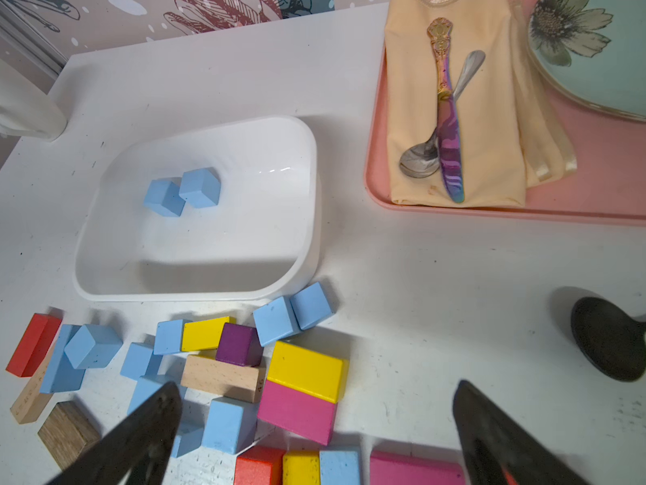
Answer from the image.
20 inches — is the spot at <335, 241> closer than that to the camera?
yes
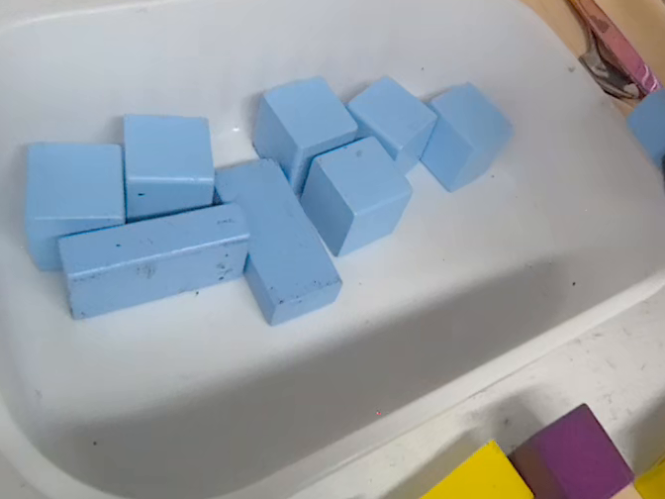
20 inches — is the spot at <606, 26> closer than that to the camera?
yes
